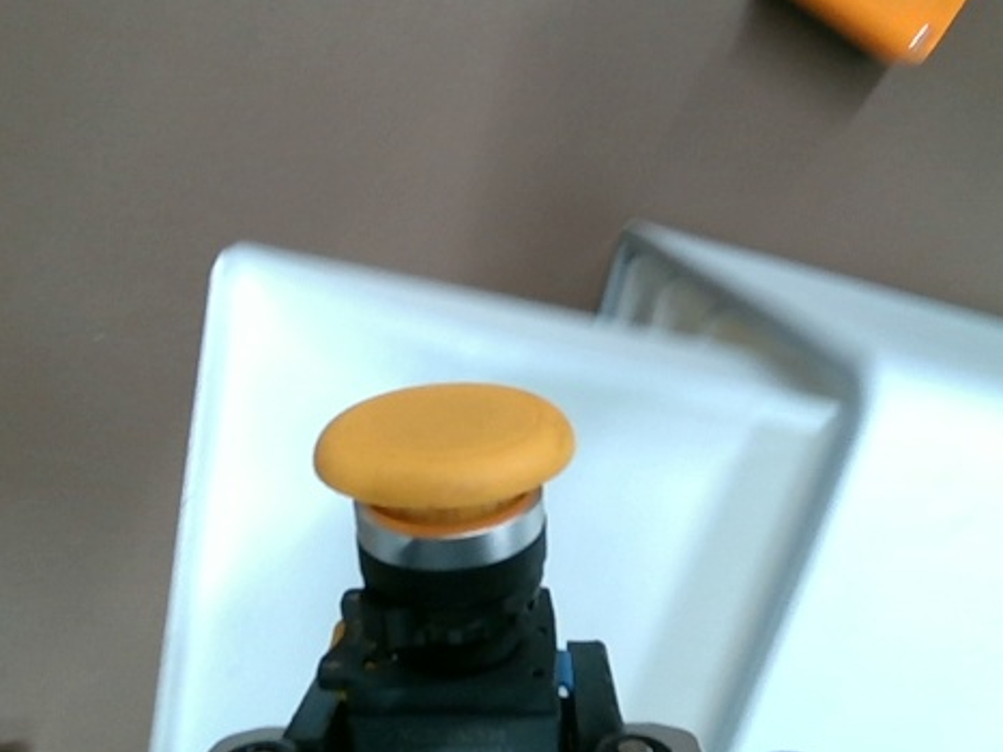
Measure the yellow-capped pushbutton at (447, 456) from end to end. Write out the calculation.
True size ≈ 3.8 cm
Edge pixels: (317, 471), (573, 443)
Size in the image = √((573 - 317)² + (471 - 443)²) = 258 px
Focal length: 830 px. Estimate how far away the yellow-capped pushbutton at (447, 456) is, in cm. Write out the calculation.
Distance from the camera = focal length · true size / size in the image = 830 · 3.8 / 258 = 12.2 cm
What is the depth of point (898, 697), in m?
0.265
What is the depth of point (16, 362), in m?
0.471
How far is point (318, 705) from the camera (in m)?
0.134
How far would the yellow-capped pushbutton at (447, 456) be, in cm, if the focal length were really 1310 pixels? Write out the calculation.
Distance from the camera = focal length · true size / size in the image = 1310 · 3.8 / 258 = 19.3 cm
